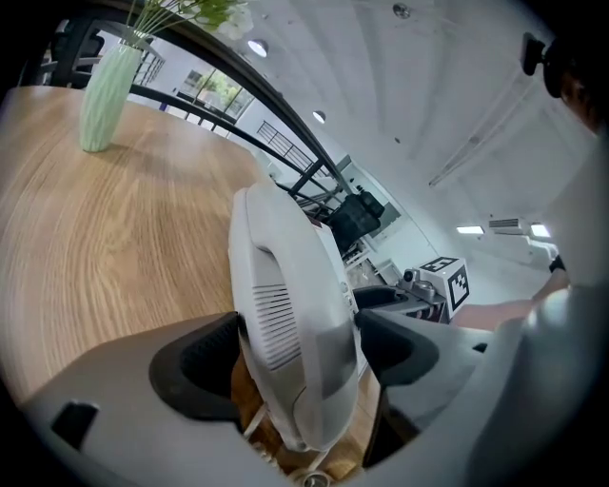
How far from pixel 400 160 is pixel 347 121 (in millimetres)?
2327

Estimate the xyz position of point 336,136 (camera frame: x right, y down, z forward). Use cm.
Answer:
(123.6, -403.3, 454.8)

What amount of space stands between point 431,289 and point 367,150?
5.58 m

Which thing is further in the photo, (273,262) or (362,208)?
(362,208)

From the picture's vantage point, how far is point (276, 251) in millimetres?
82

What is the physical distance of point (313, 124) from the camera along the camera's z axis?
15.822 feet

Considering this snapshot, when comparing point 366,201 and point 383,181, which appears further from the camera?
point 383,181

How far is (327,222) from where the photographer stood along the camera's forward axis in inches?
68.20

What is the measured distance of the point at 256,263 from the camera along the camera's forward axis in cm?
8.7

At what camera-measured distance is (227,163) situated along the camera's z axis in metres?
0.29

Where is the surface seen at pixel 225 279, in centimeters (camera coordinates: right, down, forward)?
(-7.4, 3.4, 12.7)

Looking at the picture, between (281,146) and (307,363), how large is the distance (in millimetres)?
6546

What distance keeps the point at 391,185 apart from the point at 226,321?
5462 mm

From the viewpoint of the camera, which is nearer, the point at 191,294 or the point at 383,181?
the point at 191,294

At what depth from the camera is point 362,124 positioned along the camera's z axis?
3.93 metres

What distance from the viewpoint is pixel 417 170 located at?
3671 millimetres

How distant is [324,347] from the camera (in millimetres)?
64
